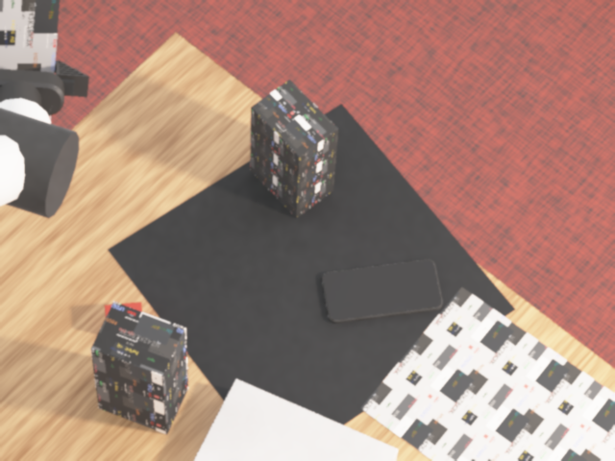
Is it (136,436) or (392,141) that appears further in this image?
(392,141)

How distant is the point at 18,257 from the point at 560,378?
69.2 centimetres

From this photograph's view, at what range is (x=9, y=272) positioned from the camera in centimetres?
285.4

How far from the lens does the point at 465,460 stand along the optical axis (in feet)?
9.04

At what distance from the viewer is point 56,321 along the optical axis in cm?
282.6

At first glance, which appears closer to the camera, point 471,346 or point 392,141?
point 471,346

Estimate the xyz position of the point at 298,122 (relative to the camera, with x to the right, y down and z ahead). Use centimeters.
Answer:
(-1.1, -13.1, 277.6)

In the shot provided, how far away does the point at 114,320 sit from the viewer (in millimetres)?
2632

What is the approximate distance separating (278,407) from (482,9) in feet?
5.01

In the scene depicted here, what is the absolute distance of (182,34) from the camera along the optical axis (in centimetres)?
405.4

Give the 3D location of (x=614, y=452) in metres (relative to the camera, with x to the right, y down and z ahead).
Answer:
(0.372, 0.269, 2.765)

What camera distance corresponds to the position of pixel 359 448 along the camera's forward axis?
2.72 m

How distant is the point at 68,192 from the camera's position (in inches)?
114.49

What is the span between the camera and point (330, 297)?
2.84 metres

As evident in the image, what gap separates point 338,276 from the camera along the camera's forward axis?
285.4cm

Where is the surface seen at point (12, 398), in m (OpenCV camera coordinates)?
(-0.358, 0.204, 2.777)

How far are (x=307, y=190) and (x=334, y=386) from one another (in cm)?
25.0

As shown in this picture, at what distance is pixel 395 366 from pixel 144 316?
1.149 feet

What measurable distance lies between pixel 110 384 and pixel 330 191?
413 millimetres

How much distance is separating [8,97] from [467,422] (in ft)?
2.32
